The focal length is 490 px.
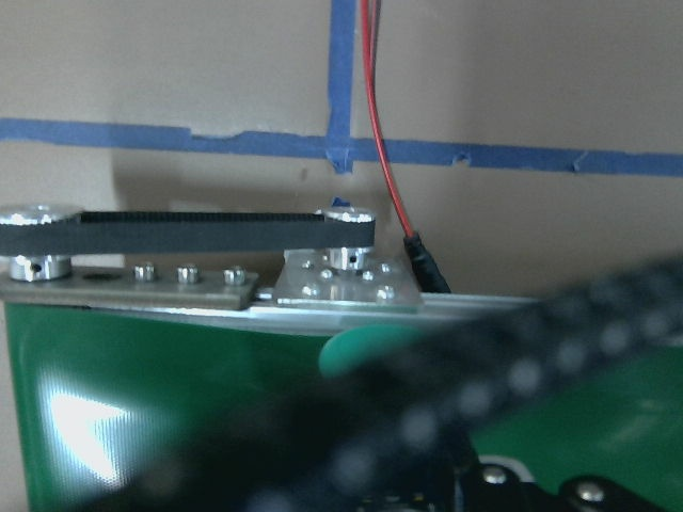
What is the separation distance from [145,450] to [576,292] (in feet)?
0.50

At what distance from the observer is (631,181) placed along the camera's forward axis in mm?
219

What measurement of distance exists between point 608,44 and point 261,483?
21.1 cm

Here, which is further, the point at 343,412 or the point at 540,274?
the point at 540,274

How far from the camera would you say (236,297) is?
0.15 metres

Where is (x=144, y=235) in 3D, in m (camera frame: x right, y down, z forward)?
(-0.063, -0.007, 0.157)

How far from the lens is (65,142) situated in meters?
0.21

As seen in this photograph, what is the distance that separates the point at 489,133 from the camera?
0.695ft

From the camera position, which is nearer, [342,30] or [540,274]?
[342,30]

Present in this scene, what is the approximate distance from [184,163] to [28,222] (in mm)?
75

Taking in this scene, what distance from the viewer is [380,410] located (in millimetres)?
126

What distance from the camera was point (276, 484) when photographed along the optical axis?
11.0cm

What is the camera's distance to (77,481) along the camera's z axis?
0.17m

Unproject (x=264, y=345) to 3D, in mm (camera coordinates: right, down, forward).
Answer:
(-26, 28, 158)

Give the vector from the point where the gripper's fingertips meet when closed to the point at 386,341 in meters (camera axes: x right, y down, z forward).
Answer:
(0.000, -0.032, -0.010)

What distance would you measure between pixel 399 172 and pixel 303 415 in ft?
0.40

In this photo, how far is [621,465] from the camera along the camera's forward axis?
0.17 meters

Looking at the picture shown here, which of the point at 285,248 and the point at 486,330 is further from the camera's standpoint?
the point at 285,248

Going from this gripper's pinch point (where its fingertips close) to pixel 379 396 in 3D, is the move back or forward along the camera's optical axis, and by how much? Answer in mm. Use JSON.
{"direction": "back", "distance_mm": 32}

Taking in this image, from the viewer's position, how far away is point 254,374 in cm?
16.0

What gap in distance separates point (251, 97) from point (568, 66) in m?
0.13

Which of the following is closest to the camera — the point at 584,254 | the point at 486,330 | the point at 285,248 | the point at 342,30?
the point at 486,330

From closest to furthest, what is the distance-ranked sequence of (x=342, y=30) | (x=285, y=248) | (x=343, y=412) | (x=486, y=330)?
(x=343, y=412) < (x=486, y=330) < (x=285, y=248) < (x=342, y=30)

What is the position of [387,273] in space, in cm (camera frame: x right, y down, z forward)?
(1.7, 0.6, 19.1)

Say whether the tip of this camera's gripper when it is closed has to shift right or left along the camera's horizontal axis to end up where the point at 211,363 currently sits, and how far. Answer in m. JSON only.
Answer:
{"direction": "left", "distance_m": 0.055}

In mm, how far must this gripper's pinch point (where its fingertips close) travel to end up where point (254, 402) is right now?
43

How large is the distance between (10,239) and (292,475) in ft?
0.36
